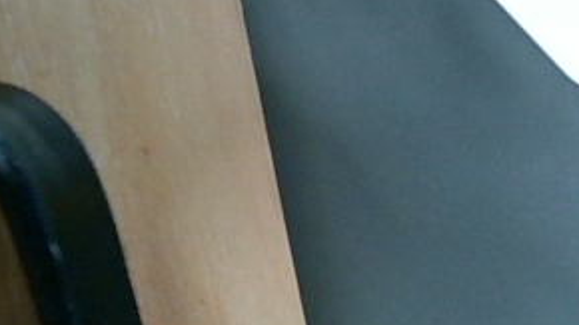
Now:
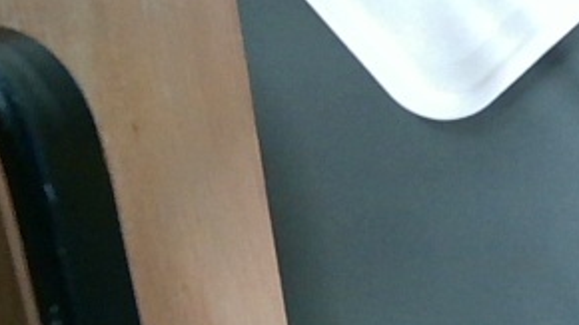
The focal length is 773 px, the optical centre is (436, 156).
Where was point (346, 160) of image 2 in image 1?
[508, 146]
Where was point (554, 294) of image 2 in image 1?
out of view
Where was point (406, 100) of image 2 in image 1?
out of view
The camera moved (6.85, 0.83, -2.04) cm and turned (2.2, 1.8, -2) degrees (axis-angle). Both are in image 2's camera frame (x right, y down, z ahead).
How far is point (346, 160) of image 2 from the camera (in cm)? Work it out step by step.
In image 1: (508, 146)
Lens distortion: small
With the camera's turn undone = (508, 146) rotated by (-2.2, -1.8, 2) degrees = (483, 178)
Parallax in x = 483 - 346 = 137 px
Pixels from centre = 483 - 436 = 47 px
Depth = (focal length * move right - pixels from centre * move ahead) / parallax = (773 * 6.85 - 47 * (-2.04)) / 137 = (5295.05 - (-95.88)) / 137 = 5390.93 / 137 = 39.3 cm
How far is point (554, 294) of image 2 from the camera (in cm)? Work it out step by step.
In image 1: out of view, so can't triangulate
Depth by eye ≈ 37.6 cm
